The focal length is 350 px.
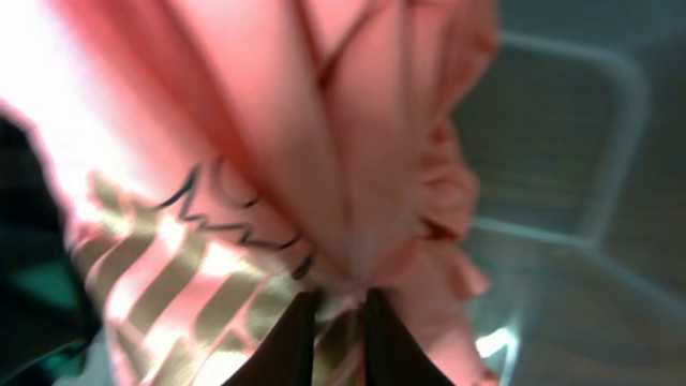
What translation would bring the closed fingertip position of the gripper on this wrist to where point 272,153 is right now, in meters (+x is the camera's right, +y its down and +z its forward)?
(-0.022, -0.047, 0.019)

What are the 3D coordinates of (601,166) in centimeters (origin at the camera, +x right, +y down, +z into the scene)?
(10.2, -1.0, 13.4)

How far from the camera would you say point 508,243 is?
0.14 metres

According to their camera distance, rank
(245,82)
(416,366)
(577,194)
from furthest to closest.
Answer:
1. (577,194)
2. (245,82)
3. (416,366)

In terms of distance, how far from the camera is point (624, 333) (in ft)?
0.48

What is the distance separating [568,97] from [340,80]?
0.09 meters

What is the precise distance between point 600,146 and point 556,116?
21 mm

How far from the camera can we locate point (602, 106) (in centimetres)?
13.0

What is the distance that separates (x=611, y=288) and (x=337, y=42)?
14.9 cm

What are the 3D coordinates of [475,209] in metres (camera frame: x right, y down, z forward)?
(0.054, 0.007, 0.139)

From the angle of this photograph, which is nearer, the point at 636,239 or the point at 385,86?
the point at 385,86

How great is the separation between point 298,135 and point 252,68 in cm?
2.8

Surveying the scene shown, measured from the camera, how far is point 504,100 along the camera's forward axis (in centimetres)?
13.1

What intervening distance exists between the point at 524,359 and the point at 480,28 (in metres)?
0.14

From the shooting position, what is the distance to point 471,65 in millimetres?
126

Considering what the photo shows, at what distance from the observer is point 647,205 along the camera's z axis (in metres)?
0.14

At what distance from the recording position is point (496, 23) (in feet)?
0.41

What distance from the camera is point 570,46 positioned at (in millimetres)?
127

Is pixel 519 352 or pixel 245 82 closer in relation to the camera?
pixel 245 82

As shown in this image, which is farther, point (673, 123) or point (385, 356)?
point (673, 123)

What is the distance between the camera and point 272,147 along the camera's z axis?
4.50 inches

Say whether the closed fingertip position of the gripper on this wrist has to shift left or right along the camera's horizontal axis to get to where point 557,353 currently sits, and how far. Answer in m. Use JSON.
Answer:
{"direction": "right", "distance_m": 0.095}

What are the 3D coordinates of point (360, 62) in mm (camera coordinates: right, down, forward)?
(7, -43, 117)

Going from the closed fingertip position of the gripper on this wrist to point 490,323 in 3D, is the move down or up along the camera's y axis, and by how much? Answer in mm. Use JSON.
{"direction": "down", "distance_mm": 22}

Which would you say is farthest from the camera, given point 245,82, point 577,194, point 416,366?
point 577,194

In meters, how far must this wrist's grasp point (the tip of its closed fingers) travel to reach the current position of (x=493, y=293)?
0.08

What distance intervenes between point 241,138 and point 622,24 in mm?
142
